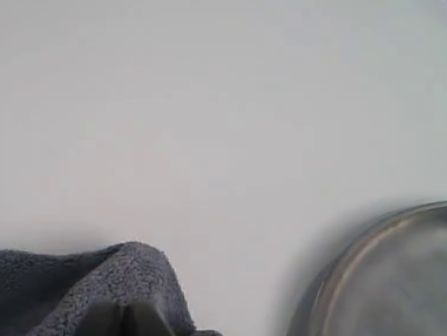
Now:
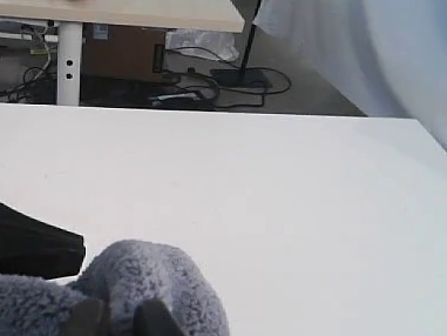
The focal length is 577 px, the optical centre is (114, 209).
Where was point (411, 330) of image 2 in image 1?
[207, 2]
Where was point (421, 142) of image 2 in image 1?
out of view
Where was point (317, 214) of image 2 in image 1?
out of view
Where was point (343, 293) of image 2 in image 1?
out of view
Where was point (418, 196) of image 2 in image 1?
out of view
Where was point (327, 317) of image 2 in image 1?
[105, 4]
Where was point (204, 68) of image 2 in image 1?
out of view
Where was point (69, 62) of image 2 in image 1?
out of view
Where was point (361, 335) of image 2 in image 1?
[148, 17]
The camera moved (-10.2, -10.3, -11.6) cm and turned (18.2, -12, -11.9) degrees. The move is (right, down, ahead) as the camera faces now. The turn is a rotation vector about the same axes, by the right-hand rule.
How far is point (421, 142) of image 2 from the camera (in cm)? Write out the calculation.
Same point in image 1: out of view, so can't triangulate
Depth by eye ≈ 82.8 cm
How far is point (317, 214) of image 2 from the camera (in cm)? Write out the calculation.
Same point in image 1: out of view, so can't triangulate
Depth by eye ≈ 67.3 cm
